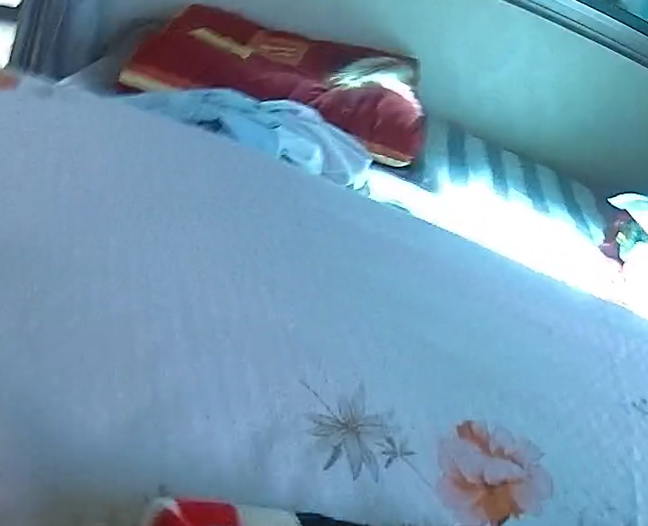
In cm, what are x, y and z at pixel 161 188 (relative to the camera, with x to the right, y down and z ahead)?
(-9.5, -4.5, 38.2)

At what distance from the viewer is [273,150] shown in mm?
722

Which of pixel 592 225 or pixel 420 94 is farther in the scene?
pixel 420 94

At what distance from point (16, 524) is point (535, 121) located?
1729 millimetres

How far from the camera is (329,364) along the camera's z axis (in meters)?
0.301

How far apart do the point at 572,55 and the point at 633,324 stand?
1.417 meters

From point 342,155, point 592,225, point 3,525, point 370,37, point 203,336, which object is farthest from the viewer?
point 370,37

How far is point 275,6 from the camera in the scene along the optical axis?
167.1 cm

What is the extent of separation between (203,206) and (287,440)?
170 mm

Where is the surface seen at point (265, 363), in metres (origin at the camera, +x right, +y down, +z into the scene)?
(-0.026, 0.043, 0.289)

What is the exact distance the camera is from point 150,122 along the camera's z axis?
0.449 metres

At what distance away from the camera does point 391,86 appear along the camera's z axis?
1.391 m

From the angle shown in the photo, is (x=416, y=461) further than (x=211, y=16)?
No

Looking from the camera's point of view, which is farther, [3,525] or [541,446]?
[541,446]

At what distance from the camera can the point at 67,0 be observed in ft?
5.222

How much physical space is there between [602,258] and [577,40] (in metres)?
0.670

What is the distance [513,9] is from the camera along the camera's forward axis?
1.614 meters

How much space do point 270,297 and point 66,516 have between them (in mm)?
157

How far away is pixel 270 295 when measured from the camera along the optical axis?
33.1cm

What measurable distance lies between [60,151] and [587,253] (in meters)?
1.164

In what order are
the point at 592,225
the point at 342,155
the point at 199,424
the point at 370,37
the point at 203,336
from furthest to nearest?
the point at 370,37
the point at 592,225
the point at 342,155
the point at 203,336
the point at 199,424

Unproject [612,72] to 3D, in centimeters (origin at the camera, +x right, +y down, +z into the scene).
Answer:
(75.3, -54.3, 163.3)

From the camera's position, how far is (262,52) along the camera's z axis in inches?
58.04
